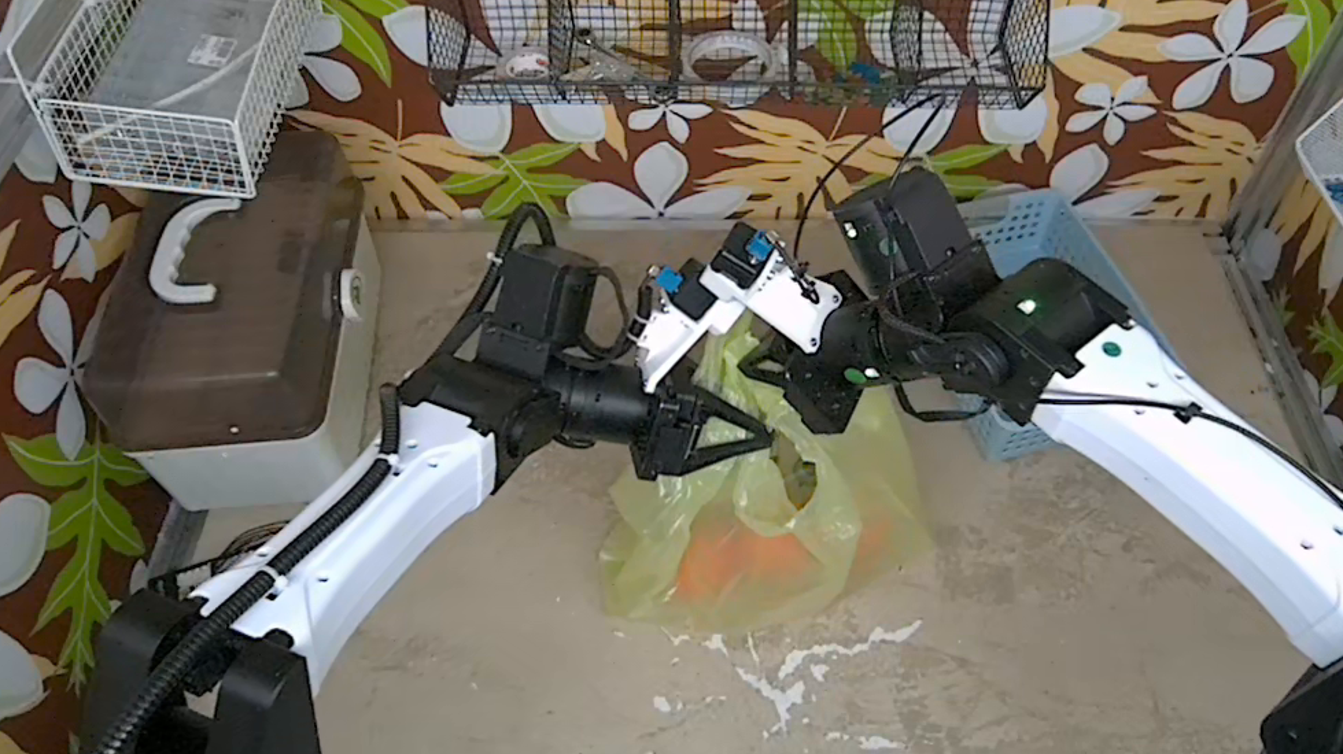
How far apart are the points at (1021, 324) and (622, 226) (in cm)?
79.9
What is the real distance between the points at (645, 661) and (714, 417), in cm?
30.7
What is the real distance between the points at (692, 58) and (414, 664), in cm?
62.2
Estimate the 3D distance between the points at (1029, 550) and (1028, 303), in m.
0.498
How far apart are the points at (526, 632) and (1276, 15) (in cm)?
97.5
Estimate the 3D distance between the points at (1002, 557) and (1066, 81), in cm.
52.5
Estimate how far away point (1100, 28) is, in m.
1.053
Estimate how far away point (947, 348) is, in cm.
55.3
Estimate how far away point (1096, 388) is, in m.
0.517
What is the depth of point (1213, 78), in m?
1.109
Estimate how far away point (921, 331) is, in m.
0.605
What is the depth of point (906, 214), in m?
0.566
